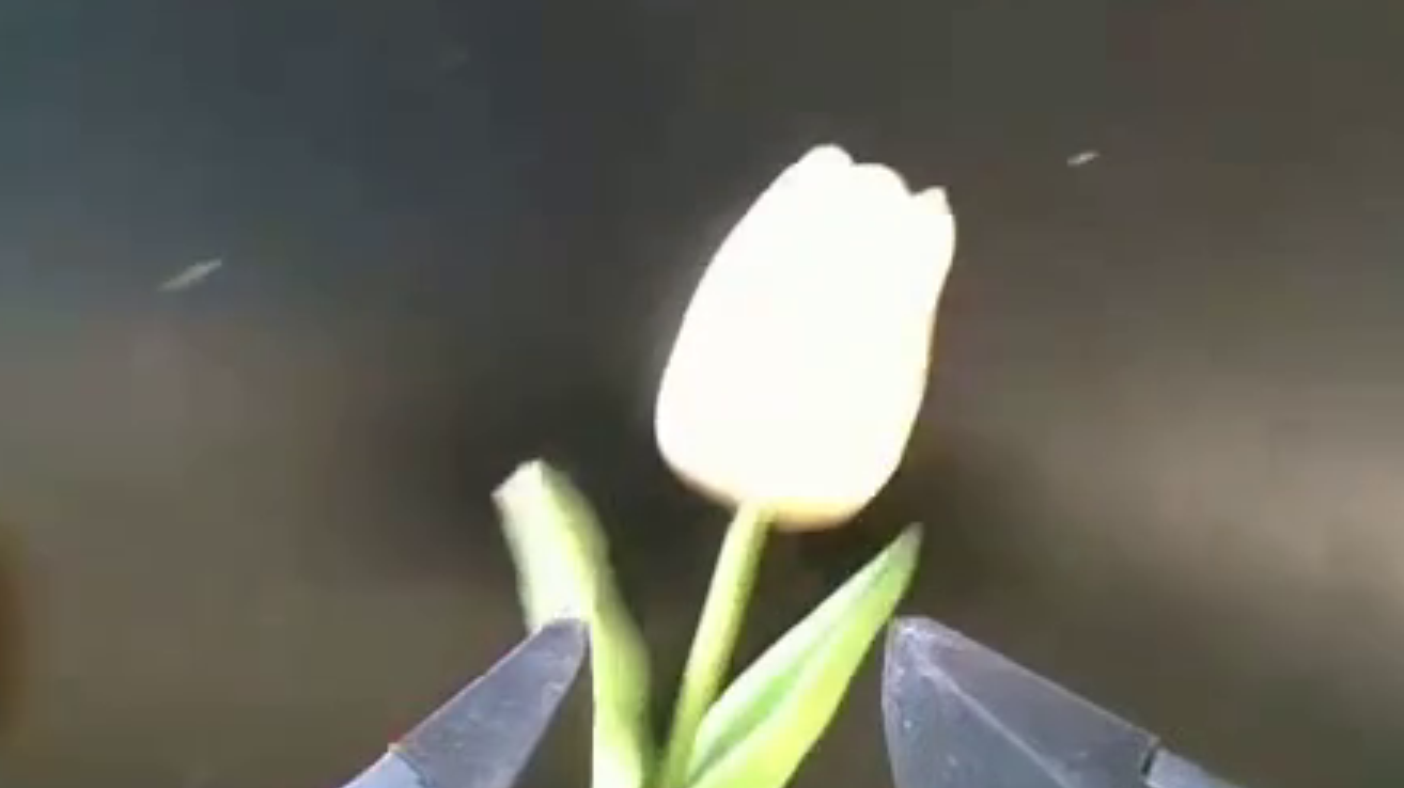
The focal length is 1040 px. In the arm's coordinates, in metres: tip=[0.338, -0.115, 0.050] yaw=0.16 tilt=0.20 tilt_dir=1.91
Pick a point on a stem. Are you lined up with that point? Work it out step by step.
Stem: at (742, 552)
Going straight down, the gripper lands at: (744, 546)
Error right in the picture ≈ 0.000 m
Error up in the picture ≈ -0.001 m
Picture right, in the arm's axes = (cos(yaw), sin(yaw)) = (cos(0.16), sin(0.16)) = (0.987, 0.159)
Picture up, in the arm's axes = (-sin(yaw), cos(yaw)) = (-0.159, 0.987)
Move = error right × picture right + error up × picture up = 0.000 × (0.987, 0.159) + (-0.001) × (-0.159, 0.987) = (0.000, -0.001) m
Target = tip + move = (0.338, -0.115) + (0.000, -0.001) = (0.338, -0.116) m
Length of the move = √(0.000² + (-0.001)²) = 0.001 m
Lined up (within 0.02 m)? 0.001 < 0.02, so yes
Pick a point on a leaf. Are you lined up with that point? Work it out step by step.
Leaf: at (777, 722)
Going straight down, the gripper lands at: (744, 546)
Error right in the picture ≈ 0.006 m
Error up in the picture ≈ -0.027 m
Picture right, in the arm's axes = (cos(yaw), sin(yaw)) = (cos(0.16), sin(0.16)) = (0.987, 0.159)
Picture up, in the arm's axes = (-sin(yaw), cos(yaw)) = (-0.159, 0.987)
Move = error right × picture right + error up × picture up = 0.006 × (0.987, 0.159) + (-0.027) × (-0.159, 0.987) = (0.010, -0.026) m
Target = tip + move = (0.338, -0.115) + (0.010, -0.026) = (0.348, -0.141) m
Length of the move = √(0.010² + (-0.026)²) = 0.028 m
Lined up (within 0.02 m)? 0.028 ≥ 0.02, so no
